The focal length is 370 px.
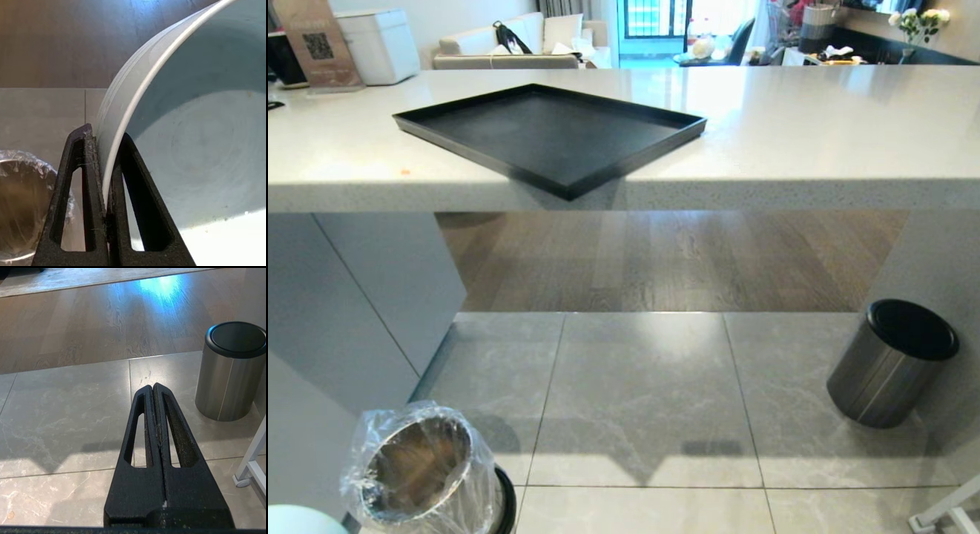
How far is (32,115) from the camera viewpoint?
1.125 metres

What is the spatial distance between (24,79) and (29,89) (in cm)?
5.5

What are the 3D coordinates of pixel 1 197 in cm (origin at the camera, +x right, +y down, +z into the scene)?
(-23.2, 11.4, 62.5)

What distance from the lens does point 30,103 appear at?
1.163 meters

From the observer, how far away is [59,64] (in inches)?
52.30

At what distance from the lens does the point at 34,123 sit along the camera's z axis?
1.098 meters

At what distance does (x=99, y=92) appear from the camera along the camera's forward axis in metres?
1.244

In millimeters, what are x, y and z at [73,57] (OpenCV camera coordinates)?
(-221, -275, 1367)

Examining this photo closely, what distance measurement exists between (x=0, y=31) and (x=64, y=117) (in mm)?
561

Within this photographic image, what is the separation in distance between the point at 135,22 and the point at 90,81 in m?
0.446

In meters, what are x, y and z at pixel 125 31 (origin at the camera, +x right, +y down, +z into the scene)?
(-0.038, -0.401, 1.535)

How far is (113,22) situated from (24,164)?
1.084 meters

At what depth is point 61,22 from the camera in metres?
1.534

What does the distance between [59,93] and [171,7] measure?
77.0cm

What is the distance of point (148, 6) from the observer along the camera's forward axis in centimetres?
170.3

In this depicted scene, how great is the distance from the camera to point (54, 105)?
116.9cm

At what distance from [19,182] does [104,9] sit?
119.2 centimetres

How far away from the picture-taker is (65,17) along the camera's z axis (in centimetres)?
156.6
